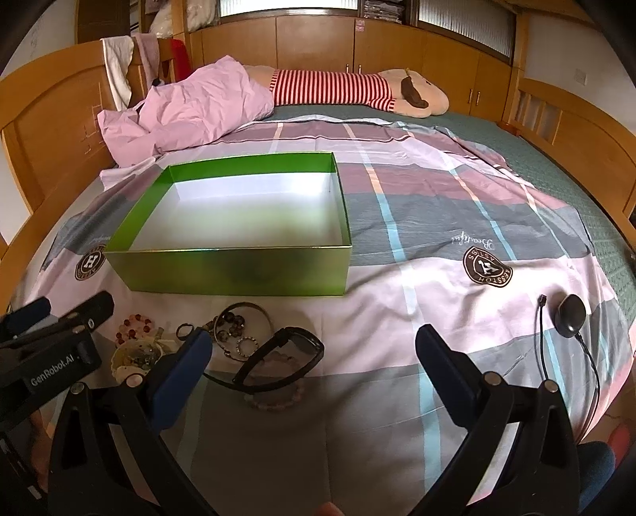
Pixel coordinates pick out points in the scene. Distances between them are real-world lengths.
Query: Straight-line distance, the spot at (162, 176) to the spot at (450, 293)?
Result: roughly 44.0 cm
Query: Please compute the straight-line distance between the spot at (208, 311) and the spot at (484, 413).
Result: That's roughly 25.2 cm.
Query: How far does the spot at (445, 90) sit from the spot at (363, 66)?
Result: I'd say 49.4 cm.
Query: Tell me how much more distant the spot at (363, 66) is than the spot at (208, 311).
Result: 69.6 cm.
